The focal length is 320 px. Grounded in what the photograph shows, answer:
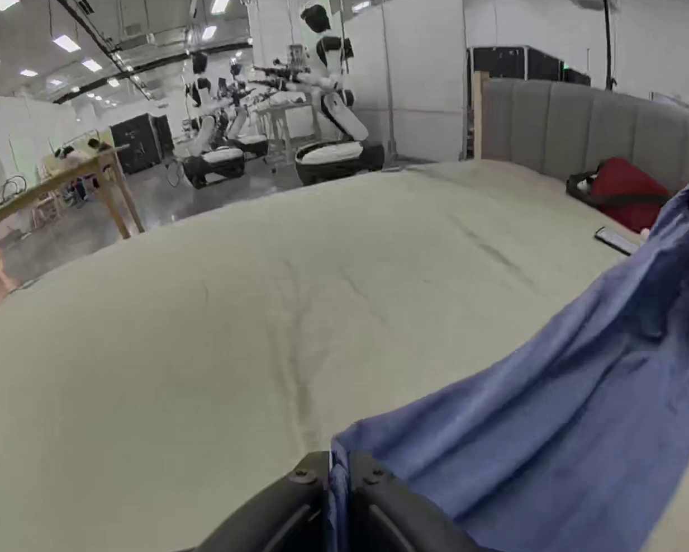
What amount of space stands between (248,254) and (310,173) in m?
2.027

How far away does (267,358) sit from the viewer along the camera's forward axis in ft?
1.128

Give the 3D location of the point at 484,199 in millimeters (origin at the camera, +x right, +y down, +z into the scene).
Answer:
(357, -202, 760)

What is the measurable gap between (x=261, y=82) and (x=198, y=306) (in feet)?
8.164

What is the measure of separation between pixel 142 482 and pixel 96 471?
67mm

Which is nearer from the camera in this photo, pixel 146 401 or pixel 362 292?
pixel 146 401

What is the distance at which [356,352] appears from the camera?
342 mm

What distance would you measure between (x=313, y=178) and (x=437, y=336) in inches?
91.64

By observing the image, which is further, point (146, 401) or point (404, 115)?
point (404, 115)

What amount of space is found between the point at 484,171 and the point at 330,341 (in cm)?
94.1

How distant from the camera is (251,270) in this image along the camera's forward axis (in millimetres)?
531

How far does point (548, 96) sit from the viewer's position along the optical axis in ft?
2.718

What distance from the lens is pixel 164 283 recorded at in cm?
53.8

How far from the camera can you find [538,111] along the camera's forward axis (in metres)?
0.890

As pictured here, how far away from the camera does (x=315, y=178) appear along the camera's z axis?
8.125ft

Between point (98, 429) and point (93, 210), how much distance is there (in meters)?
5.507

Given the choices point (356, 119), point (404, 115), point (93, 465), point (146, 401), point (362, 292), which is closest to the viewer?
point (93, 465)

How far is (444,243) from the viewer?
0.556m

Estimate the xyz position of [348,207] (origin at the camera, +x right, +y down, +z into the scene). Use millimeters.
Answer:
(11, -167, 768)

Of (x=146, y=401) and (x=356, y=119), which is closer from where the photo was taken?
(x=146, y=401)

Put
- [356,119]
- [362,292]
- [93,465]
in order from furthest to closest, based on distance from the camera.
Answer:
[356,119], [362,292], [93,465]

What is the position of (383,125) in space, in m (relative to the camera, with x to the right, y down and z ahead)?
(0.444, -1.741, 3.421)

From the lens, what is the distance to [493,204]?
2.395 ft
